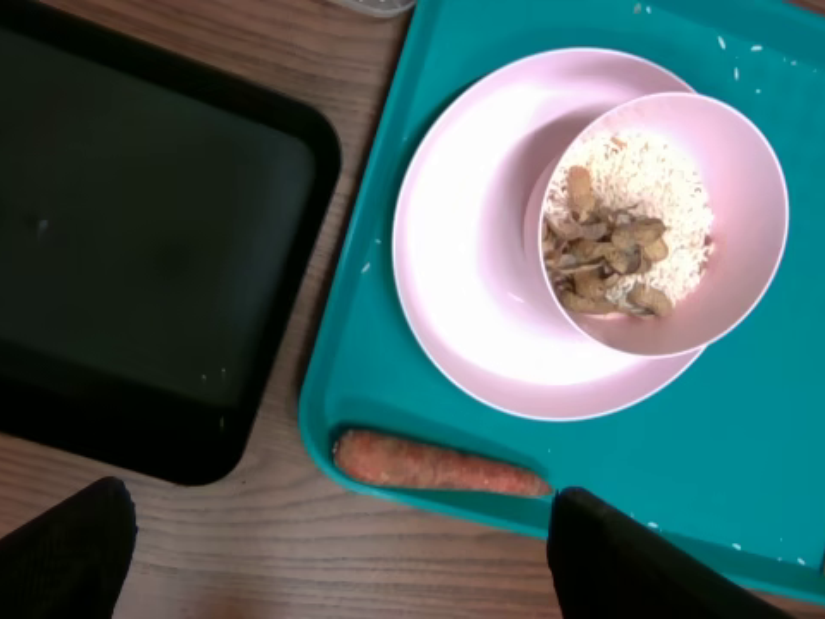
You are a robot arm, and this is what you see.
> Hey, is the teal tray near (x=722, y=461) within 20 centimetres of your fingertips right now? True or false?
False
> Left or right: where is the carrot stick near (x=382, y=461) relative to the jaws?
Hmm, right.
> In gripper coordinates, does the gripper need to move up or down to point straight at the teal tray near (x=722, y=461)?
For pointing at the teal tray near (x=722, y=461), the required vertical shift in the gripper's own frame is down.
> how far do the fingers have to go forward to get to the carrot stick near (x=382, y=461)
15.3 centimetres forward.
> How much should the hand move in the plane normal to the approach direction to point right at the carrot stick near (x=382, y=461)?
The gripper should go 2.0 centimetres right and 12.2 centimetres down.
